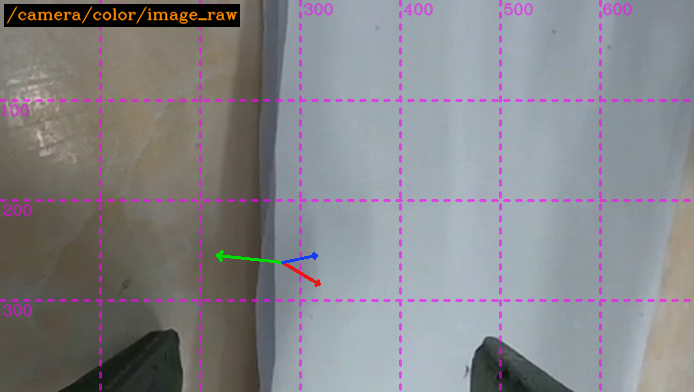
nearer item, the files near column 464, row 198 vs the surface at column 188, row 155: surface at column 188, row 155
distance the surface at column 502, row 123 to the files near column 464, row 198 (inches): 1
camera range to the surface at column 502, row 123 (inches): 8
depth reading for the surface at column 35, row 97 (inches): 5
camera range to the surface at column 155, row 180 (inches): 5
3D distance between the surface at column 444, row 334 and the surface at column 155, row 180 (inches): 4
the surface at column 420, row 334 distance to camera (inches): 8
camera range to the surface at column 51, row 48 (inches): 5
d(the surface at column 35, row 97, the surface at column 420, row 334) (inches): 5
